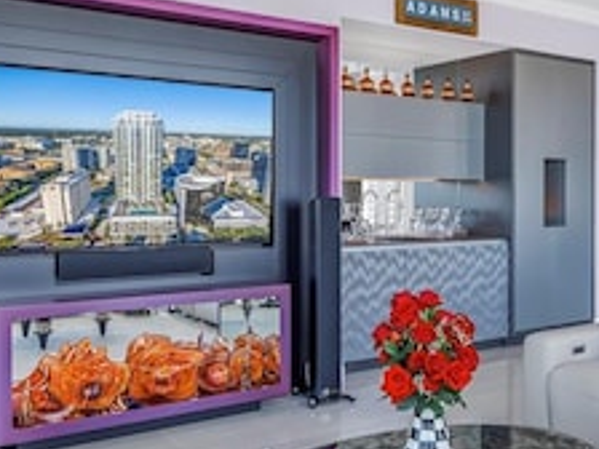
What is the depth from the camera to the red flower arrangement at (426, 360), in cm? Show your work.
Opposite edges: (423, 288), (422, 414)
True size parallel to the image plane: about 34.1 cm
Apparent size = sqrt((423 - 422)^2 + (414 - 288)^2) = 126 px
Focal length: about 780 px
Depth = focal length * true size / apparent size = 780 * 34.1 / 126 = 211.1 cm
